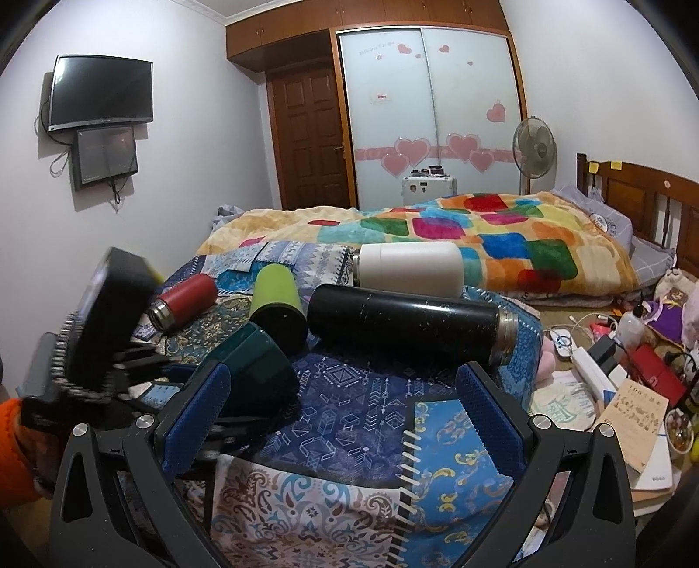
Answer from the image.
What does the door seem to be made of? Brown wood
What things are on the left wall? A flat screen, a dark box-like panel, cables
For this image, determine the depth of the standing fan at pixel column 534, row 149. Around 4.0 ft.
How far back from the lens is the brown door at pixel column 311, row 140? 8.3 ft.
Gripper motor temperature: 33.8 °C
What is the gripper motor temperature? 33.8 °C
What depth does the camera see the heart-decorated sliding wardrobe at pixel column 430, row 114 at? Depth: 5.7 ft.
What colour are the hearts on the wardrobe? The hearts are pink.
